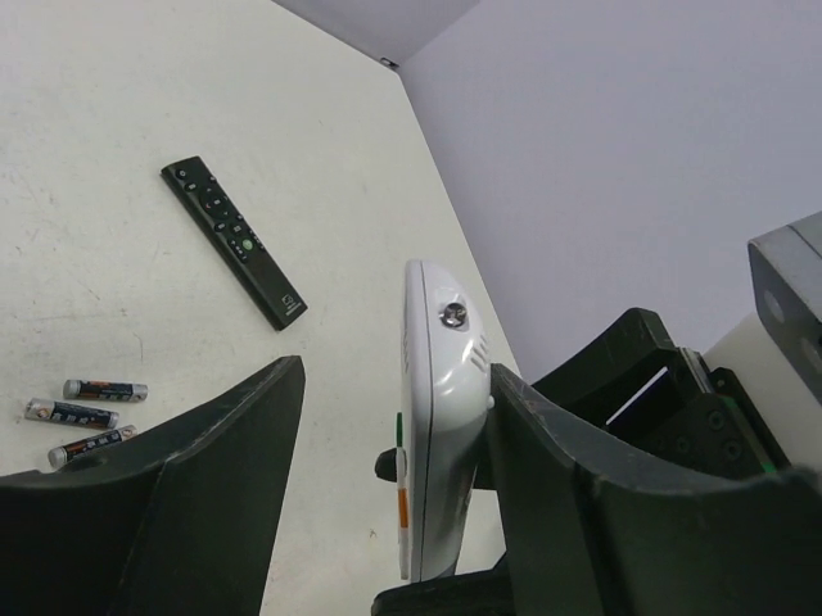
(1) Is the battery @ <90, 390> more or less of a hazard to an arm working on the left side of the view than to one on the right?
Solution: More
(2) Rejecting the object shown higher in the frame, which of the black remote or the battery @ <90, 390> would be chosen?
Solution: The battery
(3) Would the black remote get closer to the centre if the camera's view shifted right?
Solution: No
